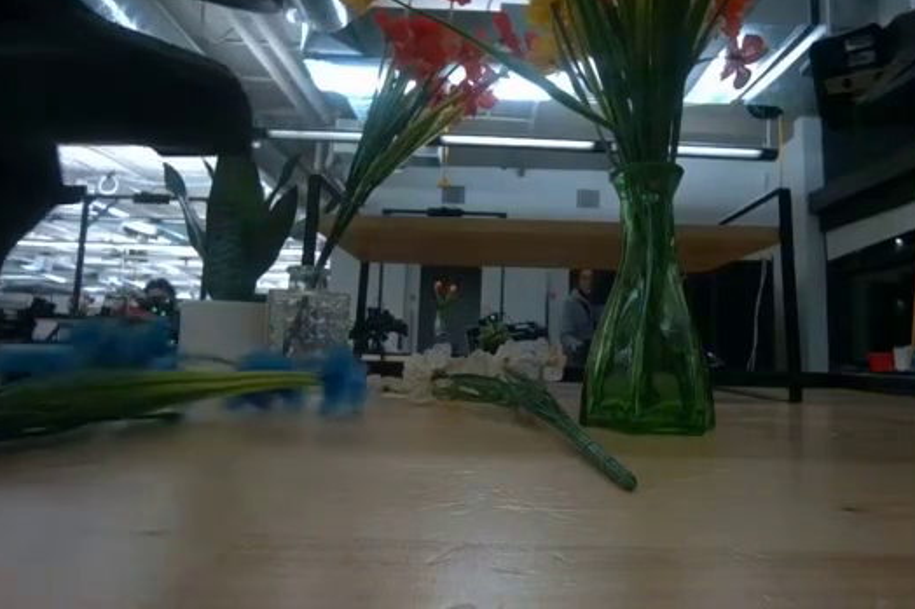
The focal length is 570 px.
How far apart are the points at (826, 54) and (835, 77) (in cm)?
1.4
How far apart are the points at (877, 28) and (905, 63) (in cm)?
6.3
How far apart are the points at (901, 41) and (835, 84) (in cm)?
6.4
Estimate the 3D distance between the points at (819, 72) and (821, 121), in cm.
2.9
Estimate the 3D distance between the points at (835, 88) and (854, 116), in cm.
2.4
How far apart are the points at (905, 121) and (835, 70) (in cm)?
12.0
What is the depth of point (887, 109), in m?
0.24
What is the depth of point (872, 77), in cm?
31.7
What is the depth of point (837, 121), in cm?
34.9
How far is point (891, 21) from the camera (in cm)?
30.8
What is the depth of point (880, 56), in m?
0.32
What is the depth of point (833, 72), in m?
0.34
